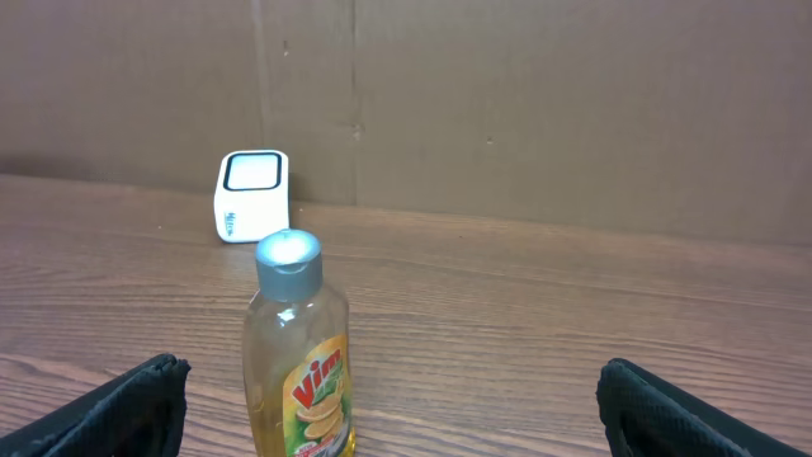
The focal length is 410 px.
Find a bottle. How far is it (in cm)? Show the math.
Position in the image: (294, 334)
Endpoints: (243, 346), (347, 341)
Apparent size = √((347 - 243)² + (346 - 341)²) = 104 px
Real size ≈ 5.3 cm
Depth = focal length × real size / apparent size = 410 × 5.3 / 104 = 20.9 cm
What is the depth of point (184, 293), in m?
0.43
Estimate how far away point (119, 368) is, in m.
0.33
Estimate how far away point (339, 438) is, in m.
0.24
